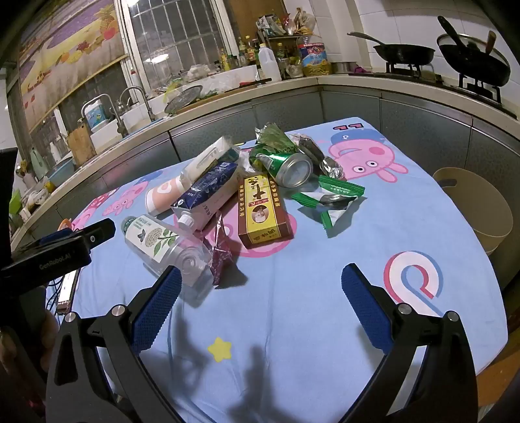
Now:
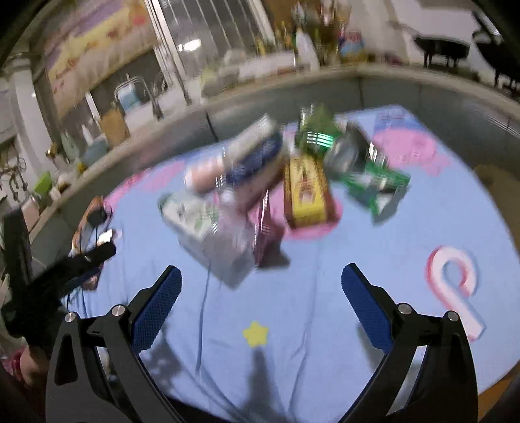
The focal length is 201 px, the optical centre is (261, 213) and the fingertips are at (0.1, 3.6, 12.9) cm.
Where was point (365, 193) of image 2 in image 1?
[318, 207]
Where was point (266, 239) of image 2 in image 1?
[222, 259]
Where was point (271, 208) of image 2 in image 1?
[226, 229]
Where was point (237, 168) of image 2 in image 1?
[194, 189]
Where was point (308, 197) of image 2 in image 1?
[261, 216]
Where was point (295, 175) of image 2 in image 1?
[249, 194]
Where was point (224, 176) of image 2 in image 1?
[181, 199]
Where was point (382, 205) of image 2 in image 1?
[335, 218]
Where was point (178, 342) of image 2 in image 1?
[151, 359]
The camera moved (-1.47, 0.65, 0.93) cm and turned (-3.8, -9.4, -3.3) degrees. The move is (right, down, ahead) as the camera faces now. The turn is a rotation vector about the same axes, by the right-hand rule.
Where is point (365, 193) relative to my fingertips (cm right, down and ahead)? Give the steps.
Match in image 1: (318, 207)
Lens distortion: too large to triangulate
Depth ≈ 20.9 cm
Right of the camera ≈ 12.0 cm
Down from the camera ≈ -2.3 cm
Offset = (right, down, depth) − fingertips = (12.0, -2.3, 20.9) − (0.1, 3.6, 12.9) = (11.9, -5.9, 8.0) cm
Between the fingers? no
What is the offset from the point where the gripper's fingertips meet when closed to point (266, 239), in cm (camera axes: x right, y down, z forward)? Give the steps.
Match in image 1: (222, 259)
Lens distortion: too large to triangulate
Depth ≈ 22.2 cm
Right of the camera = (x − centre x) × depth ÷ focal length = (266 − 261) × 22.2 ÷ 201 = 0.6 cm
Down from the camera = (y − centre y) × depth ÷ focal length = (239 − 213) × 22.2 ÷ 201 = 2.9 cm
Offset = (right, down, depth) − fingertips = (0.6, 2.9, 22.2) − (0.1, 3.6, 12.9) = (0.5, -0.7, 9.3) cm
Between the fingers? no
